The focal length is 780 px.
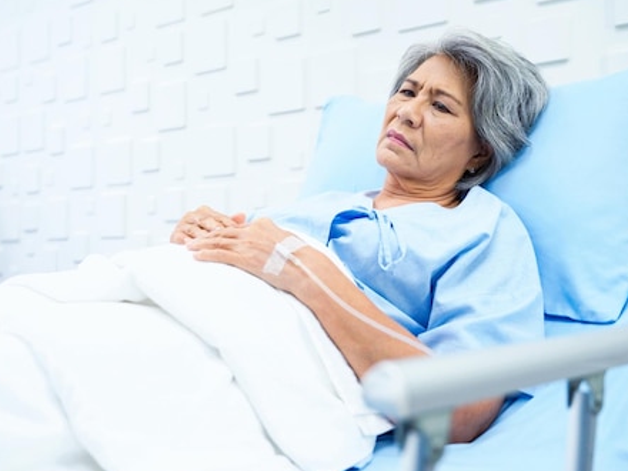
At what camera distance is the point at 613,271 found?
136cm

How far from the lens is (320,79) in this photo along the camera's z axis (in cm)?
239

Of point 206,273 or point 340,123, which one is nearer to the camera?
point 206,273

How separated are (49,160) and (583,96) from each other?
7.94 ft

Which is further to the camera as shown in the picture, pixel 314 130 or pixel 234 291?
pixel 314 130

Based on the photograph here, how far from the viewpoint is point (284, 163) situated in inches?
97.8

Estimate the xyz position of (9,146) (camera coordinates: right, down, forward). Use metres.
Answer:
(-1.38, -0.41, 3.46)

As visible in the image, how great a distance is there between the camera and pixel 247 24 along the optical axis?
2.58m

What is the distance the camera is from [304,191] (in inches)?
74.3

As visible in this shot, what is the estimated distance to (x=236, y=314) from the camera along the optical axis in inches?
41.8

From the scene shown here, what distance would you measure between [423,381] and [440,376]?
0.02 meters

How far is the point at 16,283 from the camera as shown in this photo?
3.98ft

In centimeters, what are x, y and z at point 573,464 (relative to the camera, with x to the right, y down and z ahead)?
(20, 18, 61)

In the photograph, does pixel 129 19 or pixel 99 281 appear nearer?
pixel 99 281

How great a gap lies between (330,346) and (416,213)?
1.43ft

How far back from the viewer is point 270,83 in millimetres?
2525

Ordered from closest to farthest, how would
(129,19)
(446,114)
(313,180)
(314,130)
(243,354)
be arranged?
(243,354) < (446,114) < (313,180) < (314,130) < (129,19)

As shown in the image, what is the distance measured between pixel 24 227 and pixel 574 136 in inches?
102

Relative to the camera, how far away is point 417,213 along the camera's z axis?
147 centimetres

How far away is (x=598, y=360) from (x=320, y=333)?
1.95 ft

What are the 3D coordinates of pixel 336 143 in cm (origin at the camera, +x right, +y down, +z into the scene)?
(5, -22, 187)

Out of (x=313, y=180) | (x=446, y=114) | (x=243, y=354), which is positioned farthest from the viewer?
(x=313, y=180)

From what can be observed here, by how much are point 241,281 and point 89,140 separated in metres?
2.16
